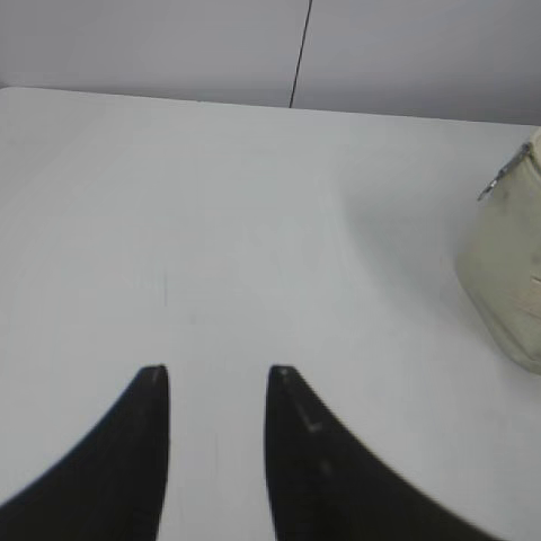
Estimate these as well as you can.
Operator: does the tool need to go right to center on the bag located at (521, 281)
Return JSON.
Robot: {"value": true}
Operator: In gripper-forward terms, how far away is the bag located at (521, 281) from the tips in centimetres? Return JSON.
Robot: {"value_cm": 27.2}
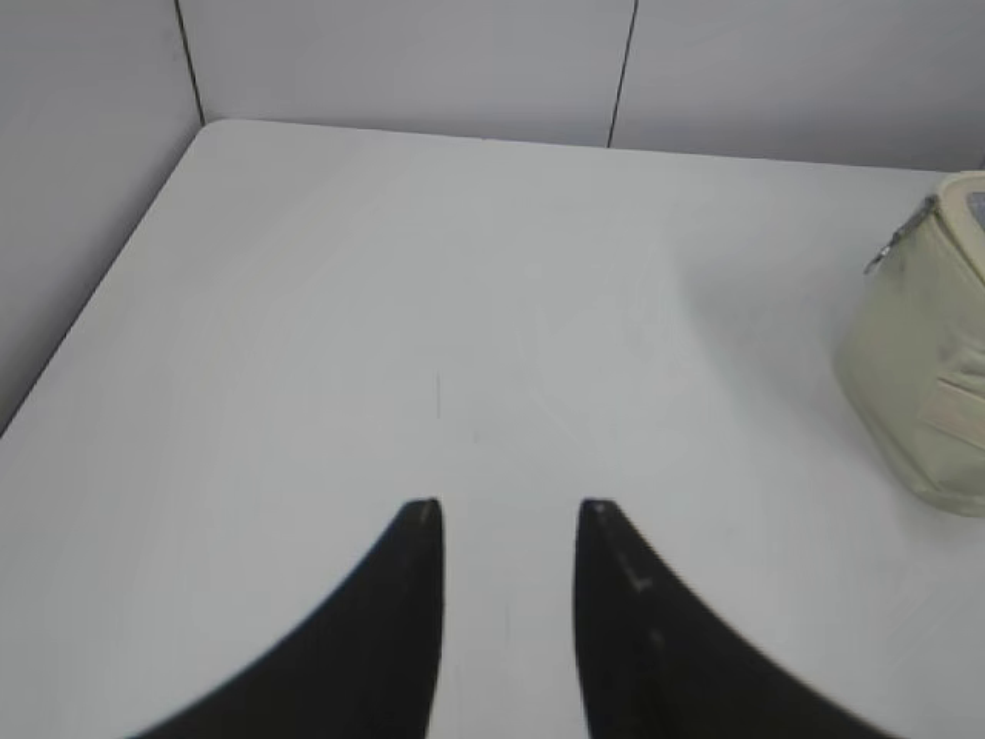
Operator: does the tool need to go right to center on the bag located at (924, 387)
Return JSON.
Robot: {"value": true}
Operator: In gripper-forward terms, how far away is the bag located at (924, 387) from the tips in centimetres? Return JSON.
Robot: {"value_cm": 27.1}
